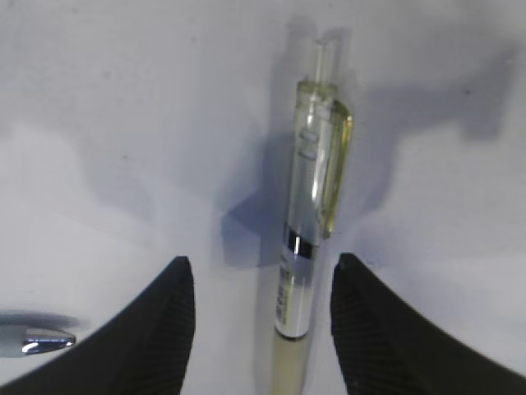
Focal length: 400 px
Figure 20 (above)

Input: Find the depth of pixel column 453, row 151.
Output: approx. 118 mm
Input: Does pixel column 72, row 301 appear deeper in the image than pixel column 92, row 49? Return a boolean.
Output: true
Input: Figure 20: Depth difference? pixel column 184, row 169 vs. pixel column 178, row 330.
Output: approx. 22 mm
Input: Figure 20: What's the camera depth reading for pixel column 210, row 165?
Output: approx. 121 mm
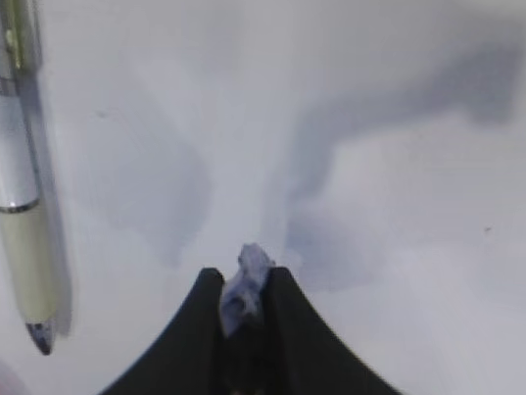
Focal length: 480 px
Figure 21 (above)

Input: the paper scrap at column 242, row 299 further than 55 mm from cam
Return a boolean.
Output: true
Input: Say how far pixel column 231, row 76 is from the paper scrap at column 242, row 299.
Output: approx. 58 mm
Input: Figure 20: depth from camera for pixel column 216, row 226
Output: approx. 130 mm
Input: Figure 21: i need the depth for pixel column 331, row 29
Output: approx. 120 mm
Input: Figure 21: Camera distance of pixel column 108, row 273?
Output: approx. 152 mm
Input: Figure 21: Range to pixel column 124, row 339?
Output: approx. 164 mm
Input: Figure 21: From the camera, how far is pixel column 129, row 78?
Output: approx. 125 mm
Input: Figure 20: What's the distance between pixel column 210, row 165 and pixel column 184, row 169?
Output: approx. 8 mm
